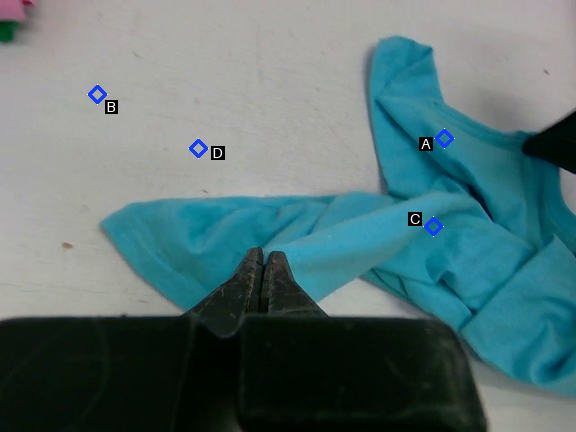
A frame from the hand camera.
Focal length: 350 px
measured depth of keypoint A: 31.5 cm.
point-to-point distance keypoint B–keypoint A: 29.8 cm.
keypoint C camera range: 27.9 cm.
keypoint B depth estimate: 28.3 cm.
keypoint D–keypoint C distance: 20.0 cm.
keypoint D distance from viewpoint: 29.1 cm.
